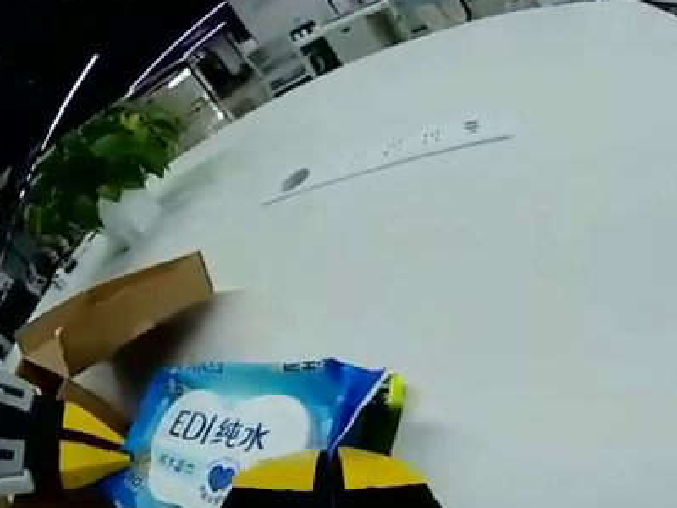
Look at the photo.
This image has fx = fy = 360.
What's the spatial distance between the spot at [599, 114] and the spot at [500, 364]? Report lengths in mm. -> Roughly 256 mm.
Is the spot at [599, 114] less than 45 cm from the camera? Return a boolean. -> True
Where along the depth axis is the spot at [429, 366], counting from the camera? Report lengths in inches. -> Roughly 6.8 in.
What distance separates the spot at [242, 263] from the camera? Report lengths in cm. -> Roughly 34.8 cm.
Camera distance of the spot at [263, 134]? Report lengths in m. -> Roughly 0.696 m.
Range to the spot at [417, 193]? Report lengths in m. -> Roughly 0.283 m.
